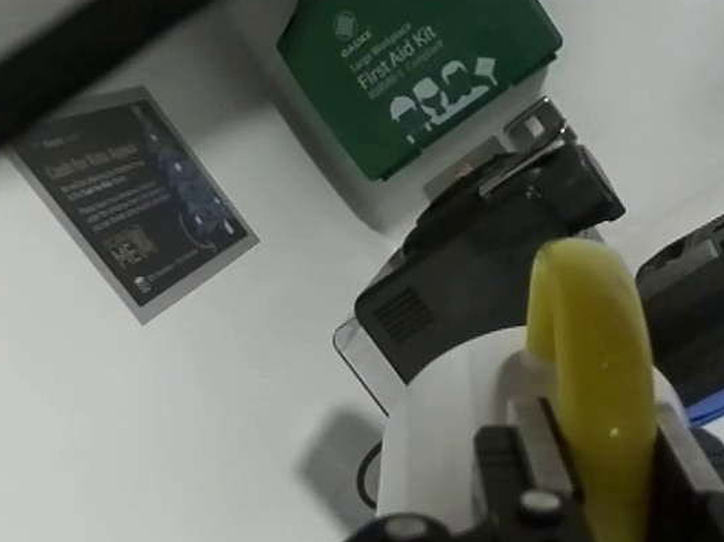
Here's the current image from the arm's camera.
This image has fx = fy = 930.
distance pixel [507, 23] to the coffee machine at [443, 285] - 0.643 m.
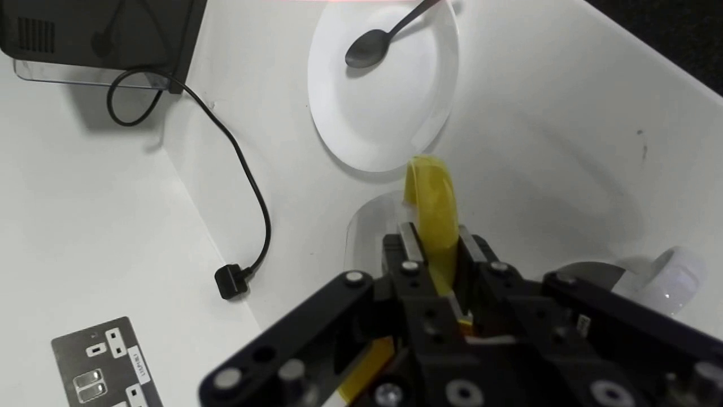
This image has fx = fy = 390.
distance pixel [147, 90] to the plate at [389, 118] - 0.511 m.
